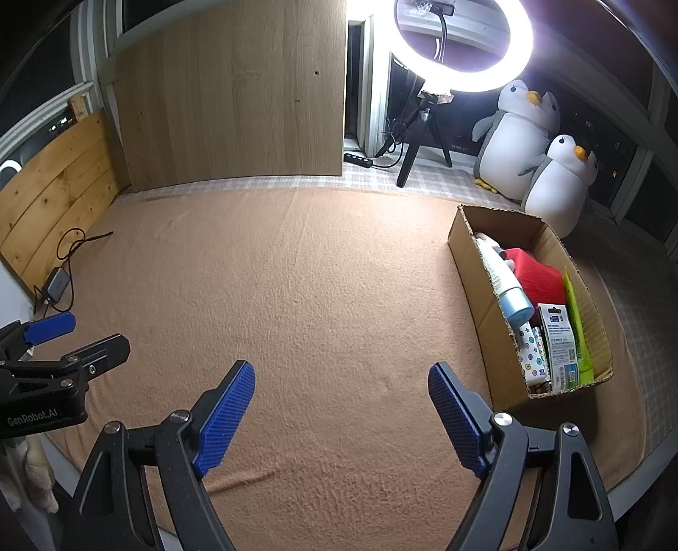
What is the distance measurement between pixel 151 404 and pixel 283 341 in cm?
17.3

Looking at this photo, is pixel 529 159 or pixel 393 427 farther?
pixel 529 159

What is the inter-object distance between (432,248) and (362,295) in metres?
0.132

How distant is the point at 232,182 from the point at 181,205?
0.381ft

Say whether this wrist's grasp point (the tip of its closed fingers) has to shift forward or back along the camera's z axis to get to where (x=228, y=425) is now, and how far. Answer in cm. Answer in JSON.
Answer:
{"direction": "back", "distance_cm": 4.8}

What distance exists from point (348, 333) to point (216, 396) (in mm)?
198

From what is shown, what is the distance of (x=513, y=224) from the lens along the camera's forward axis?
1.066ft

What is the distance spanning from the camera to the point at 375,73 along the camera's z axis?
37.4 centimetres

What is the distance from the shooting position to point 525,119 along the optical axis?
0.325m

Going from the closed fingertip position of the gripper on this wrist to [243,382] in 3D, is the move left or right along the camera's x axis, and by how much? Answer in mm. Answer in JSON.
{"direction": "left", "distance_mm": 41}

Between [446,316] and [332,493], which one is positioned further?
[446,316]

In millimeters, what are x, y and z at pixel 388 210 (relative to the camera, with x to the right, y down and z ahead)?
(78, -135, 403)

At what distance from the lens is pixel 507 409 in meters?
0.192

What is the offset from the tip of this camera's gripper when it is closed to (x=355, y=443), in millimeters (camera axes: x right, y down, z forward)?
(12, 97, 75)

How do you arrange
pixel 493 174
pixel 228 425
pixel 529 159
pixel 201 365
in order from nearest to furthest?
pixel 228 425, pixel 201 365, pixel 529 159, pixel 493 174

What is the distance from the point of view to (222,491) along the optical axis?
0.168 m

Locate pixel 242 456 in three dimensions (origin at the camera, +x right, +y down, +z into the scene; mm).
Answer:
(-90, 149, 192)

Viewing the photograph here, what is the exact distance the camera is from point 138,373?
23.1cm

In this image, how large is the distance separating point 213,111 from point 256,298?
40.7 cm

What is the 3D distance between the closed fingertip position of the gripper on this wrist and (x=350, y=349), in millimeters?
134

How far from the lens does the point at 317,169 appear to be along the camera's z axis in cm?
46.8

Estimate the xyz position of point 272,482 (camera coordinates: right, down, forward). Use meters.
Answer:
(-0.059, 0.166, 0.179)

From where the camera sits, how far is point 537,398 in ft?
0.526

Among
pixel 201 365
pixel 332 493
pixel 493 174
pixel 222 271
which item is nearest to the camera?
pixel 332 493

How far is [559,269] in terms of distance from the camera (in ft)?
0.930

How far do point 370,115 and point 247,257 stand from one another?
38.9 centimetres
